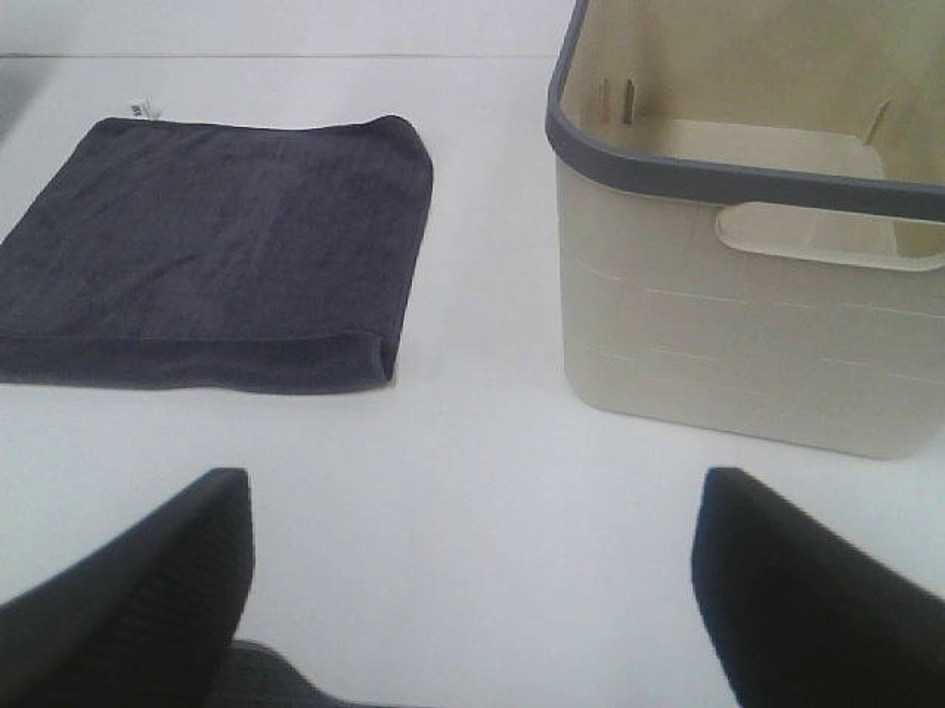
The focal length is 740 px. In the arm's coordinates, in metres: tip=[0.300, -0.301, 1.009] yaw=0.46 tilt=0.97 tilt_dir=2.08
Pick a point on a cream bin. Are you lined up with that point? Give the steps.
Cream bin: at (739, 326)
Spot straight below the gripper: below the image
Error right in the image ≈ 0.120 m
Error up in the image ≈ 0.159 m
Image right, in the arm's axes = (cos(yaw), sin(yaw)) = (cos(0.46), sin(0.46)) = (0.896, 0.444)
Image up, in the arm's axes = (-sin(yaw), cos(yaw)) = (-0.444, 0.896)
Move = error right · image right + error up · image up = 0.120 · (0.896, 0.444) + 0.159 · (-0.444, 0.896) = (0.037, 0.196) m
Goal = tip + move = (0.300, -0.301) + (0.037, 0.196) = (0.337, -0.105) m
Length of the move = √(0.037² + 0.196²) = 0.199 m
Lined up (within 0.02 m)? 0.199 ≥ 0.02, so no
